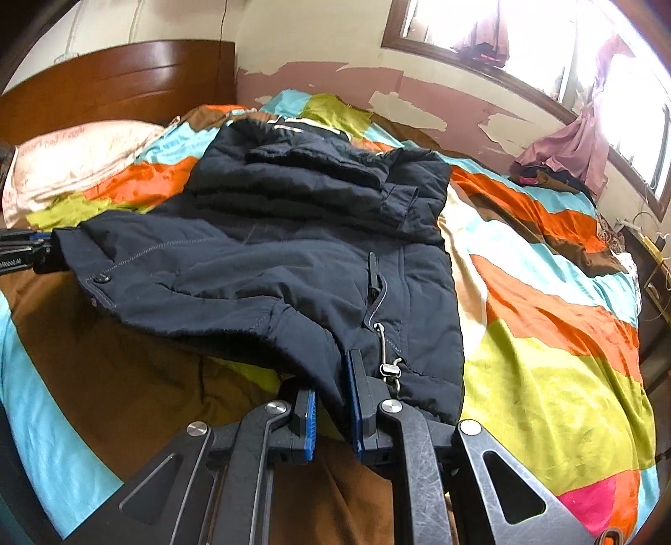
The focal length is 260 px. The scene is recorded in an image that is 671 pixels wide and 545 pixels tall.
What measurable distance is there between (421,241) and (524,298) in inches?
8.88

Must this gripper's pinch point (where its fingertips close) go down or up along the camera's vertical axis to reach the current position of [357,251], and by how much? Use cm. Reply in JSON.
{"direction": "up", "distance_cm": 8.8}

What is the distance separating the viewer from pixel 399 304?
268 millimetres

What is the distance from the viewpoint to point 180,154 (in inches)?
21.41

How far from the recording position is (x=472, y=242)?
1.472 feet

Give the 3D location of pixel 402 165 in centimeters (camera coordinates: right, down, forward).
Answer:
(13.7, -24.3, 44.3)

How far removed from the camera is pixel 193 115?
2.066 feet

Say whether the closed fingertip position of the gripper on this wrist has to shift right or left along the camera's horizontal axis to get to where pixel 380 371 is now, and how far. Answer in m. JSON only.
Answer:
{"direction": "right", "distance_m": 0.026}

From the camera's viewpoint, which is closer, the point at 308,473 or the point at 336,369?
the point at 336,369

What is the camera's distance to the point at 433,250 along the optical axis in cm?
35.8

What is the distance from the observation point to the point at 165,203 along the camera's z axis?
0.401 meters

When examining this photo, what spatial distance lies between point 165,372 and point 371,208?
33.1 centimetres

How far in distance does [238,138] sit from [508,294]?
62.3 cm

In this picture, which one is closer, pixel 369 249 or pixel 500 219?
pixel 369 249

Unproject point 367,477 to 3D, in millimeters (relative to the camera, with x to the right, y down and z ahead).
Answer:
(29, 150, 167)

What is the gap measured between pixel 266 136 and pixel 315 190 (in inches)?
8.76

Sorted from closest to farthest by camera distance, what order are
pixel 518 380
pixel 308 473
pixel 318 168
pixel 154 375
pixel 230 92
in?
pixel 308 473
pixel 154 375
pixel 518 380
pixel 318 168
pixel 230 92

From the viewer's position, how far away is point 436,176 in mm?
434

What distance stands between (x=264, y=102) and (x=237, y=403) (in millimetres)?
1568

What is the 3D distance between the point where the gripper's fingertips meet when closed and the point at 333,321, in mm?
21

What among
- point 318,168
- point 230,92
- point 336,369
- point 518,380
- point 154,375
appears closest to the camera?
point 336,369

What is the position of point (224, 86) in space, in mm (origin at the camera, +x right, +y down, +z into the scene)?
(-612, -1167, 1032)

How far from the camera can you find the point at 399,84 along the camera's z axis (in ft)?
2.845

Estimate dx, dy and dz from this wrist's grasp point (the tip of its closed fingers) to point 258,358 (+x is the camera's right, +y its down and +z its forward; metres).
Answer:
(-0.036, -0.005, -0.013)

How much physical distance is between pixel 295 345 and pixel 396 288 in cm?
21.0

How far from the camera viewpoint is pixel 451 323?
0.840ft

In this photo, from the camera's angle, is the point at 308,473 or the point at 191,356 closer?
the point at 308,473
